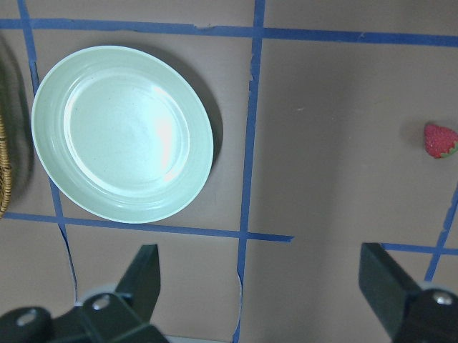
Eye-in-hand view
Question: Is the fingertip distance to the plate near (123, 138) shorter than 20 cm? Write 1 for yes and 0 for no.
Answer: 0

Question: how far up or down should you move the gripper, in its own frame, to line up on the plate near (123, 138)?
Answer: up 2.8 cm

